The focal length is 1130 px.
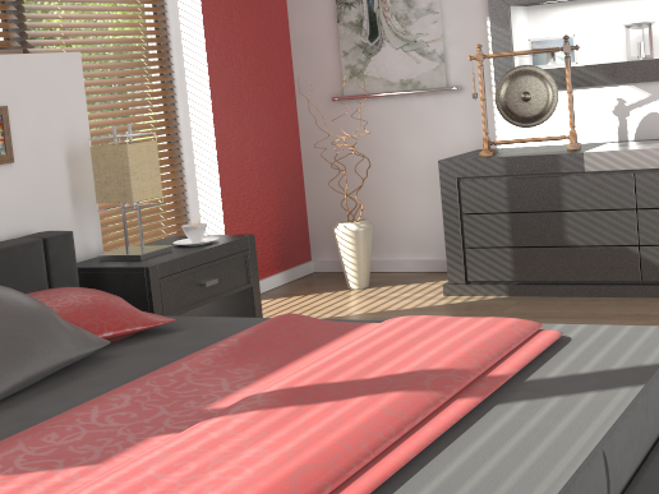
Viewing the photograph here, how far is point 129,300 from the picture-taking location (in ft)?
13.0

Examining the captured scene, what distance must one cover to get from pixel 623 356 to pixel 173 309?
188 cm

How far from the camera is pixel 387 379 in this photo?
2.41 m

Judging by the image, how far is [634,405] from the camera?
228 cm

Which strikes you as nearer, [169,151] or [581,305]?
[581,305]

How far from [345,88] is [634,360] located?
340 centimetres

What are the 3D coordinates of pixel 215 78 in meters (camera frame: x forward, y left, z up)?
(5.25, 0.53, 0.79)

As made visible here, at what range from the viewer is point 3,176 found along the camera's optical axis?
391cm

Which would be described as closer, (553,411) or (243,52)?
(553,411)

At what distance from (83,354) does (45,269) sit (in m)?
0.90

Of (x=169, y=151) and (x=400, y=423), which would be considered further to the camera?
(x=169, y=151)

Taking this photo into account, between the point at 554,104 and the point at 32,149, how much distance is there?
2.28 meters

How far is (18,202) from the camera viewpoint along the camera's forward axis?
3.97 meters

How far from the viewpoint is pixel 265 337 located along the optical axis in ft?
9.78

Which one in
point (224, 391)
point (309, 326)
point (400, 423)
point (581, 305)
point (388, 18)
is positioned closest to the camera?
point (400, 423)

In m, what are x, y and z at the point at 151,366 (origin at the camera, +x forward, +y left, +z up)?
(2.94, 0.46, -0.31)

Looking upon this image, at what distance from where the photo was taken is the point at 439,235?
567cm

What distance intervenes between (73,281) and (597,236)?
2159 mm

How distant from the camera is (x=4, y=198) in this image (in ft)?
12.8

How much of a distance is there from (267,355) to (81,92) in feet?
6.07

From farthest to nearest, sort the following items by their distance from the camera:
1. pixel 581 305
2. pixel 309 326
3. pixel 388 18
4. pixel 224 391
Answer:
pixel 388 18 → pixel 581 305 → pixel 309 326 → pixel 224 391

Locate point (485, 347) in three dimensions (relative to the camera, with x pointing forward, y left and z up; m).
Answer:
(2.64, -0.36, -0.23)

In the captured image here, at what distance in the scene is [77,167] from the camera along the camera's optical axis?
4.25m
